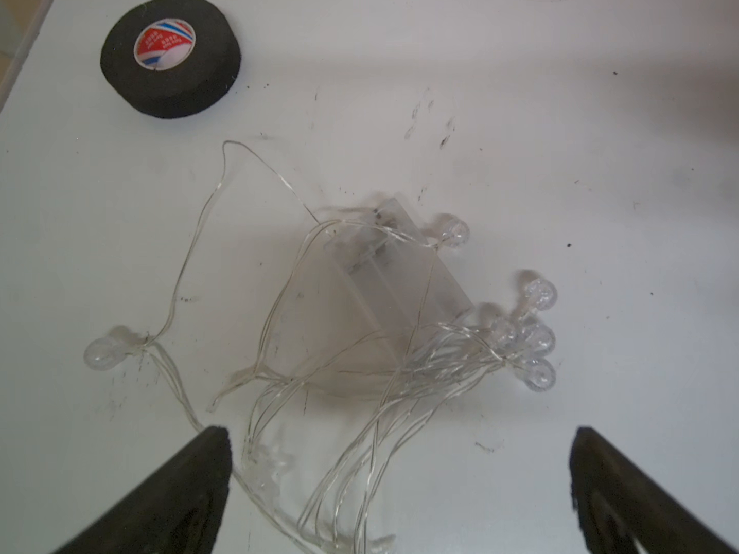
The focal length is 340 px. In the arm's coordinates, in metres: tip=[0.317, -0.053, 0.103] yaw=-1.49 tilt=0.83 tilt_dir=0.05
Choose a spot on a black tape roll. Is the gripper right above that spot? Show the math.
Black tape roll: pixel (169, 55)
Going straight down, the gripper lands at: (396, 420)
Offset right in the picture ≈ -0.155 m
Offset up in the picture ≈ 0.213 m
Picture right, in the arm's axes = (cos(yaw), sin(yaw)) = (cos(-1.49), sin(-1.49)) = (0.081, -0.997)
Picture up, in the arm's axes = (-sin(yaw), cos(yaw)) = (0.997, 0.081)
Move = offset right × picture right + offset up × picture up = -0.155 × (0.081, -0.997) + 0.213 × (0.997, 0.081) = (0.200, 0.172) m
Goal = tip + move = (0.317, -0.053) + (0.200, 0.172) = (0.517, 0.119) m
Length of the move = √(0.200² + 0.172²) = 0.264 m
Lined up (within 0.02 m)? 0.264 ≥ 0.02, so no
